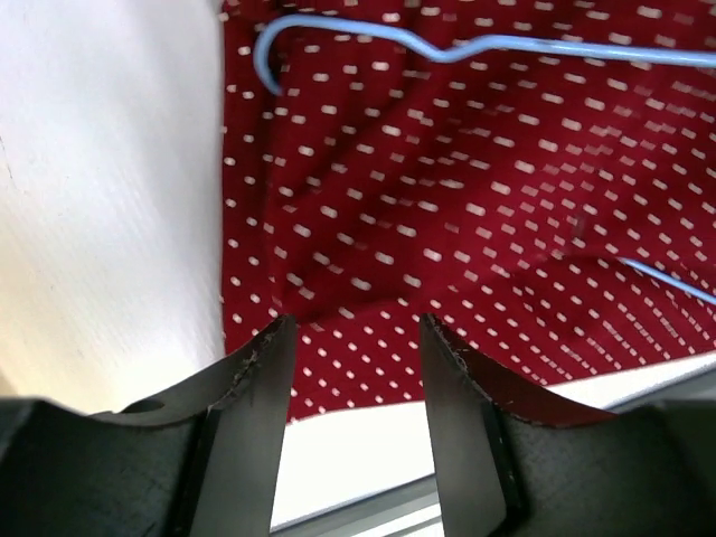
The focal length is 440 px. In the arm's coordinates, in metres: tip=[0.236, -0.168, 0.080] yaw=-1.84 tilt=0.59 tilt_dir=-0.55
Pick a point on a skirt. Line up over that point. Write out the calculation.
Skirt: pixel (470, 214)
Where the gripper would land: (336, 274)
Offset right in the picture ≈ 0.059 m
Offset up in the picture ≈ 0.027 m
Picture right, in the arm's axes = (cos(yaw), sin(yaw)) = (cos(-1.84), sin(-1.84)) = (-0.266, -0.964)
Picture up, in the arm's axes = (-sin(yaw), cos(yaw)) = (0.964, -0.266)
Move = offset right × picture right + offset up × picture up = 0.059 × (-0.266, -0.964) + 0.027 × (0.964, -0.266) = (0.010, -0.064) m
New position = tip + move = (0.236, -0.168) + (0.010, -0.064) = (0.246, -0.232) m
Length of the move = √(0.010² + (-0.064)²) = 0.065 m
Lined up before the move (within 0.02 m)? 0.065 ≥ 0.02, so no
